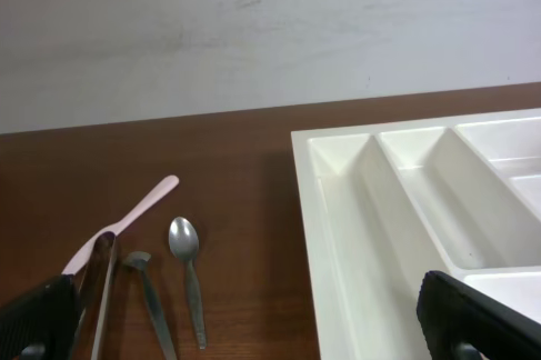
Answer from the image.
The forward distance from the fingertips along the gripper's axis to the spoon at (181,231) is 200 mm.
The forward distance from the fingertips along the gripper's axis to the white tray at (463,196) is 239 mm.
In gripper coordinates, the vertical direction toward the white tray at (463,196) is down.
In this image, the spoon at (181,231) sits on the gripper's left.
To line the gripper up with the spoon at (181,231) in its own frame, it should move 64 mm left and 128 mm down.
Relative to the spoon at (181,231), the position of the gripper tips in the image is lower.
